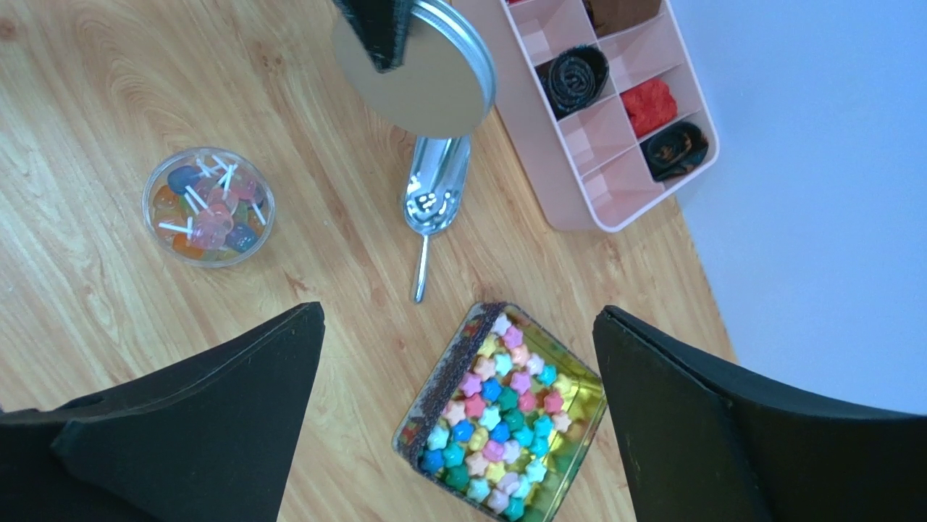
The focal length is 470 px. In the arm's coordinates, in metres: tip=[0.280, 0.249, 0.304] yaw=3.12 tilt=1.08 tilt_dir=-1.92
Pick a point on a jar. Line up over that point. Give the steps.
Jar: at (209, 206)
Spot straight below the gripper: (288, 311)
Offset right in the picture ≈ -0.065 m
Offset up in the picture ≈ 0.074 m
Picture right, in the arm's axes = (cos(yaw), sin(yaw)) = (cos(3.12), sin(3.12)) = (-1.000, 0.022)
Picture up, in the arm's axes = (-sin(yaw), cos(yaw)) = (-0.022, -1.000)
Move = offset right · picture right + offset up · picture up = -0.065 · (-1.000, 0.022) + 0.074 · (-0.022, -1.000) = (0.063, -0.075) m
Goal = tip + move = (0.280, 0.249) + (0.063, -0.075) = (0.343, 0.174) m
Length of the move = √(0.063² + (-0.075)²) = 0.098 m
Already lined up (within 0.02 m)? 0.098 ≥ 0.02, so no
